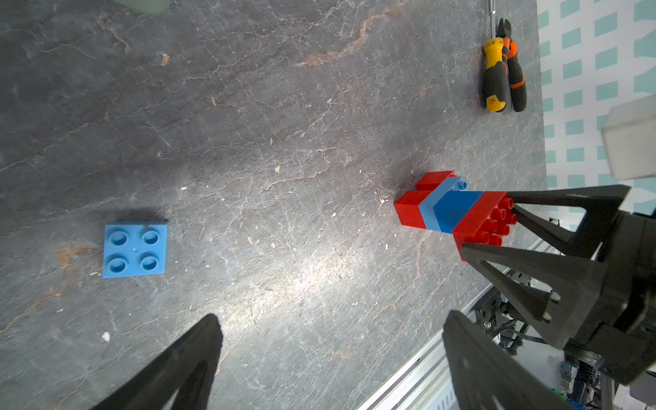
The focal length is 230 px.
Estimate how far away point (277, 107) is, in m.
0.216
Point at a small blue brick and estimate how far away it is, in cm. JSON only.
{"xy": [135, 241], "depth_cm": 15.1}
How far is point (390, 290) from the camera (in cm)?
29.8
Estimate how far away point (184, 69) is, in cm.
17.7
